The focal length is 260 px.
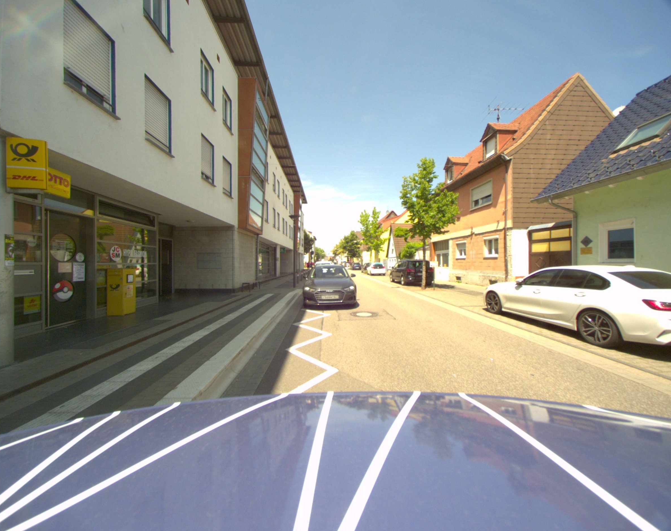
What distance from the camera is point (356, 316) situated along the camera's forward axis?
8.04 meters

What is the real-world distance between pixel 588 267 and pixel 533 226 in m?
4.31

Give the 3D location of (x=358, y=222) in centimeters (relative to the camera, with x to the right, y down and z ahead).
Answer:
(285, -543, 3243)

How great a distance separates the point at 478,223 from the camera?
629 inches

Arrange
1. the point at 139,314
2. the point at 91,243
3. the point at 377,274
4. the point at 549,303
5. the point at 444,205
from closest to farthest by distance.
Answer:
the point at 549,303, the point at 91,243, the point at 139,314, the point at 444,205, the point at 377,274

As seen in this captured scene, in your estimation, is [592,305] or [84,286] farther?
[84,286]

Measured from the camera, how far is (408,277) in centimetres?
1589

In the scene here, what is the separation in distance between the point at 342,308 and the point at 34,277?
761cm

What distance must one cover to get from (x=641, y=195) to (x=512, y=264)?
569 centimetres

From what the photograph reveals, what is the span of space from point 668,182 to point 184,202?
44.7ft

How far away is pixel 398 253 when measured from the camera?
110ft

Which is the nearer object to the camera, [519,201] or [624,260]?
[624,260]

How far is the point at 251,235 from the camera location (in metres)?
13.8

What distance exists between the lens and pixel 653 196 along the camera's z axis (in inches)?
299

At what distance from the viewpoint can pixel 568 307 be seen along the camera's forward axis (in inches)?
205

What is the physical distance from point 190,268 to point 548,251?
16561 mm

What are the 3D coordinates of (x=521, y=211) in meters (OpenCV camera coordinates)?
(9.35, -2.71, 13.05)

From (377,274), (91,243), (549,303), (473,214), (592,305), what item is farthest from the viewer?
(377,274)

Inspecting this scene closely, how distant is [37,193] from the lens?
10.9ft

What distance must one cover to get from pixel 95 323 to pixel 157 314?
1462 millimetres

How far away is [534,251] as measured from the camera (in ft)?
42.6

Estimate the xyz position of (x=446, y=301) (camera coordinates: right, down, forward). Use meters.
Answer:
(4.76, 1.55, 11.13)
